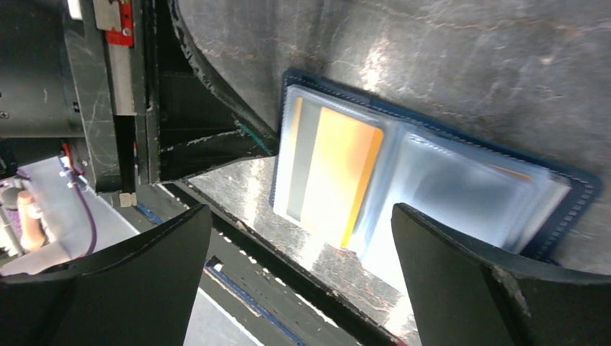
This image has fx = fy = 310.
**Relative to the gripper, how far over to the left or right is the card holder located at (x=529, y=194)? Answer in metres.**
It comes to 0.099 m to the right.

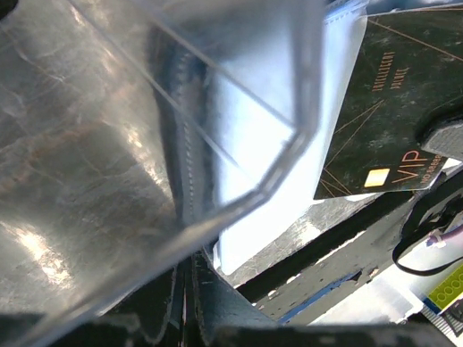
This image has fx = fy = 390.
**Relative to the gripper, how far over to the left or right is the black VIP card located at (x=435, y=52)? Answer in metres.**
It comes to 0.080 m to the right.

